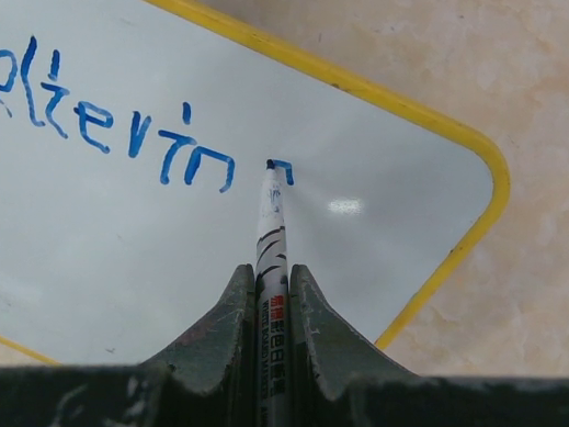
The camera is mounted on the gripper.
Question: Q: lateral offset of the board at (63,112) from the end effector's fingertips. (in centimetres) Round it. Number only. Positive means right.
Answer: -9

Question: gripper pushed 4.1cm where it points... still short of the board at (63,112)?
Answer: Yes

